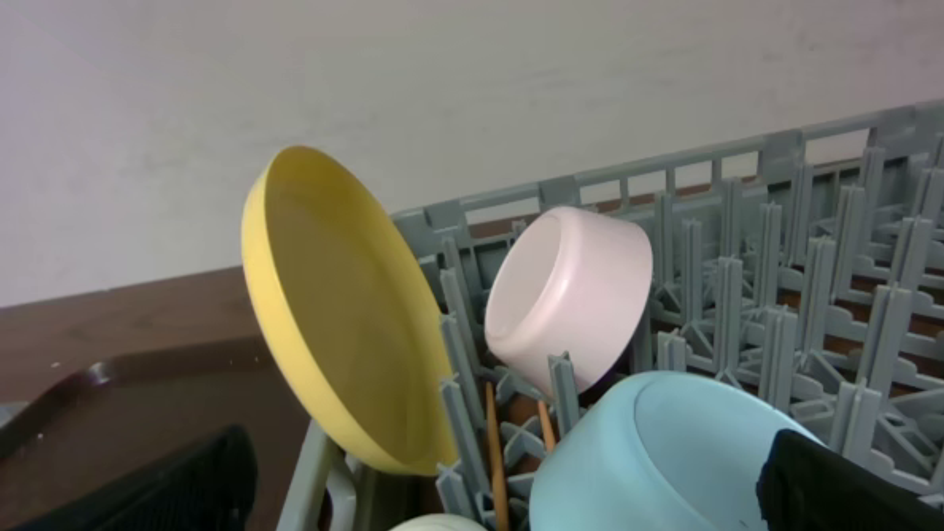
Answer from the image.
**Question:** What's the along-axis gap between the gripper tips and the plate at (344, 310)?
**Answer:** 6.6 inches

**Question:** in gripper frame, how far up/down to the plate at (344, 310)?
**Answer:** Down 2.1 inches

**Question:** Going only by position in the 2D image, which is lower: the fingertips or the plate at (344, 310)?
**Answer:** The fingertips

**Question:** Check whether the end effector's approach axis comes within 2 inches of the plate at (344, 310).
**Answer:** Nope

